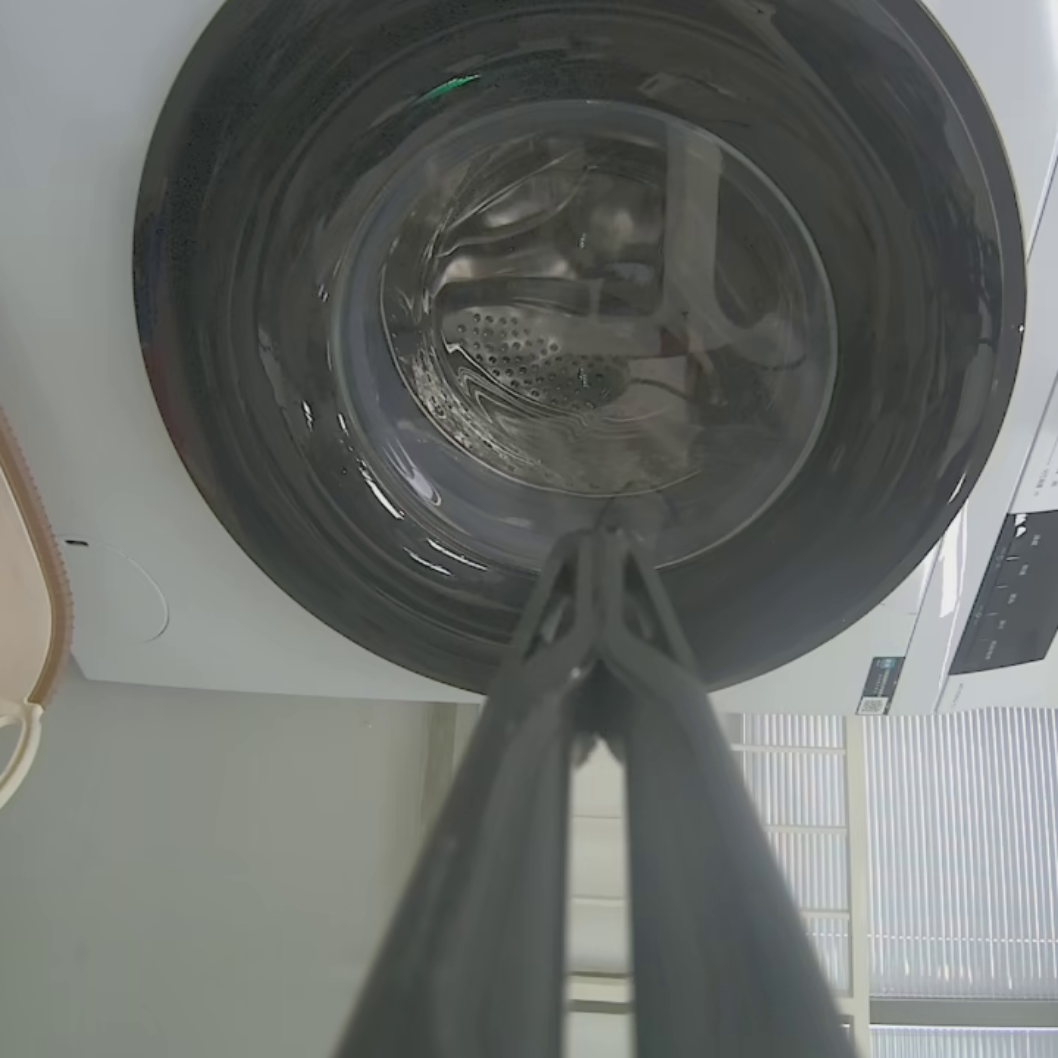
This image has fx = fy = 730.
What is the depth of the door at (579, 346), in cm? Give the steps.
Actual size ≈ 49.1 cm
Opposite edges: (143, 346), (1019, 346)
Size in pixels = 1019 − 143 = 876 px
Distance = focal length × actual size / size in pixels = 730 × 49.1 / 876 = 40.9 cm
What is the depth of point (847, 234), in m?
0.383
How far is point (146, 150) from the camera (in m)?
0.389
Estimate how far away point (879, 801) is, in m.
1.756
